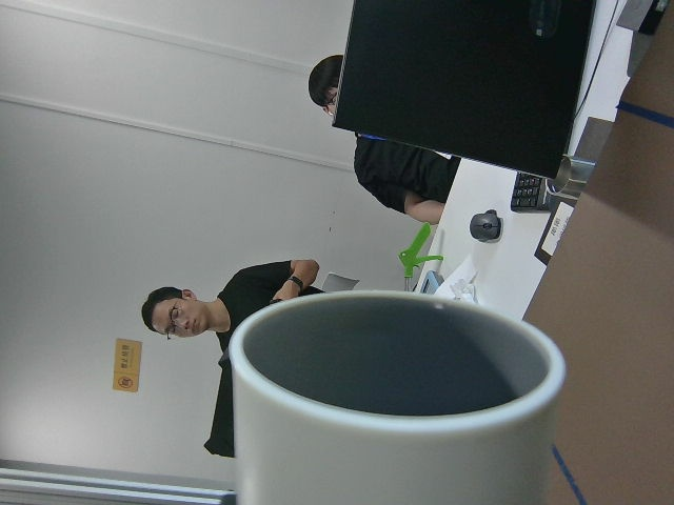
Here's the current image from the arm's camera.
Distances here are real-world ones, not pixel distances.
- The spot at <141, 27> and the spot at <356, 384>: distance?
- 256.6 cm
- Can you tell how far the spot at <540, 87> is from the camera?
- 63.7 cm
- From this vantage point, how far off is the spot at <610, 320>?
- 56.3 cm
